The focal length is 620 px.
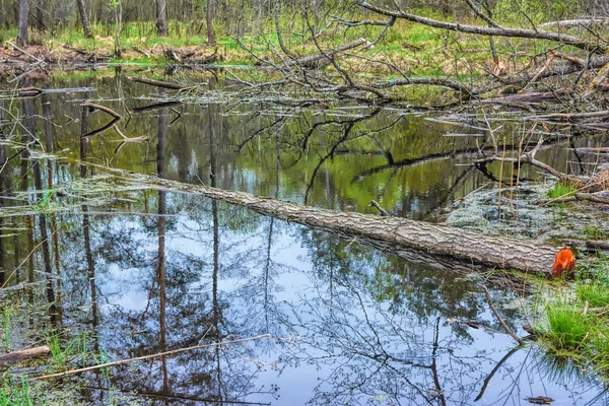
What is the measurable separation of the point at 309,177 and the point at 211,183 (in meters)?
1.19

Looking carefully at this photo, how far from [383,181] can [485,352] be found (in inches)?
161

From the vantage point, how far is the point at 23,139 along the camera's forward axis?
9102mm

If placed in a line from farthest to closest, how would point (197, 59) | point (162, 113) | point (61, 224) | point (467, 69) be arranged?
point (197, 59)
point (467, 69)
point (162, 113)
point (61, 224)

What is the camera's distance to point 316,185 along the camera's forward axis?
696 centimetres

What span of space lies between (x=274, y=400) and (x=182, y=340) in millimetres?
768

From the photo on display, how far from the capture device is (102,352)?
305 cm

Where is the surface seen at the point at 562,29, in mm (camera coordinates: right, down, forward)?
(4752, -3183, 11445)

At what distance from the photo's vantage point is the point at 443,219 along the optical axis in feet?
18.4

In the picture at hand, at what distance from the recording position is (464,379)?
9.87ft

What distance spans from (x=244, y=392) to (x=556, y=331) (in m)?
1.63

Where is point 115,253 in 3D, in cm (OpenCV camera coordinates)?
(-143, 38, 469)

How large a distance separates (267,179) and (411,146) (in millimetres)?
2911

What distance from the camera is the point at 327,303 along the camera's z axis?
3.92 metres

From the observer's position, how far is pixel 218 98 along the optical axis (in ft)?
42.7

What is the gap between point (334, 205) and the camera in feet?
20.2

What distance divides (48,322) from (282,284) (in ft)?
4.96

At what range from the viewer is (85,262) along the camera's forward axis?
4453 mm

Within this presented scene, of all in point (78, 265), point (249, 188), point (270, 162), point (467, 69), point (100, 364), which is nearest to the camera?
point (100, 364)

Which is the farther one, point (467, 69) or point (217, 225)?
point (467, 69)

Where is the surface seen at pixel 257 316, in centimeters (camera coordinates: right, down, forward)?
(-28, 68, 373)

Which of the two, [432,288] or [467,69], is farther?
[467,69]

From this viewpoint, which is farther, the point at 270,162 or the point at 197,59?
the point at 197,59
